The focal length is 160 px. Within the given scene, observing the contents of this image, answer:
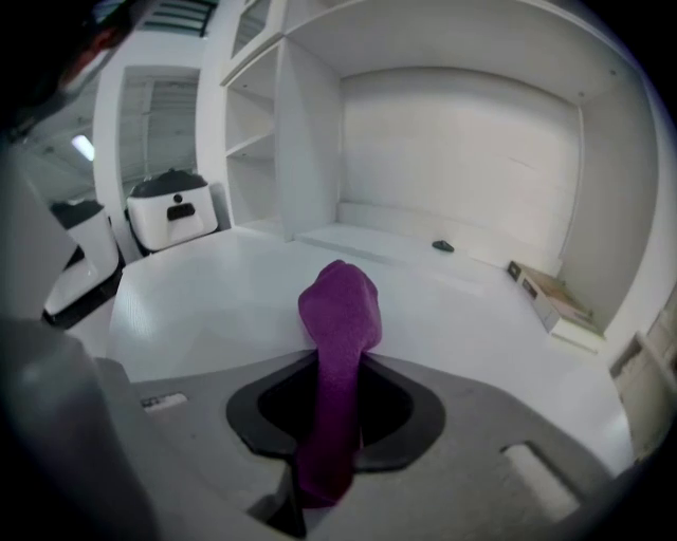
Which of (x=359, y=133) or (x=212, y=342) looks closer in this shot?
(x=212, y=342)

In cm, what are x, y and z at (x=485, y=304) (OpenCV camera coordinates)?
(21.3, 4.8, 18.6)

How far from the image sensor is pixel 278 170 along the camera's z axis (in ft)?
0.923

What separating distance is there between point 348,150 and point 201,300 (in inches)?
20.58

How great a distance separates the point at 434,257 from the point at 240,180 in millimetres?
594

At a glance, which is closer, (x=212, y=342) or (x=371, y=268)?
(x=212, y=342)

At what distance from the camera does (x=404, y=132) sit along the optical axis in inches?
12.74

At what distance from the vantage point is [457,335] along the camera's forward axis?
0.471ft

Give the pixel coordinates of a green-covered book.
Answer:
(551, 296)

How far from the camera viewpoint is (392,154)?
0.366m

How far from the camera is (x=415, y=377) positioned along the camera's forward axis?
0.213 ft

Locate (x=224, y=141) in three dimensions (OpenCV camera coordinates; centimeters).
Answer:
(-34.3, -39.0, 33.3)

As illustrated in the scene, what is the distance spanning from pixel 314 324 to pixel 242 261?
24.2 cm

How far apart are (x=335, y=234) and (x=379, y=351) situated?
31.1 centimetres

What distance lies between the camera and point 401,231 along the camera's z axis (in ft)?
1.383

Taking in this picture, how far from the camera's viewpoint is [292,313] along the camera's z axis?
16.9cm

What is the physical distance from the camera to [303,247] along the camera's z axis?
335mm

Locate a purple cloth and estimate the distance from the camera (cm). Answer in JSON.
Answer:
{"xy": [339, 316], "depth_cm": 10.0}

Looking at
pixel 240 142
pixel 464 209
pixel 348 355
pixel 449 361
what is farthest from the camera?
pixel 240 142
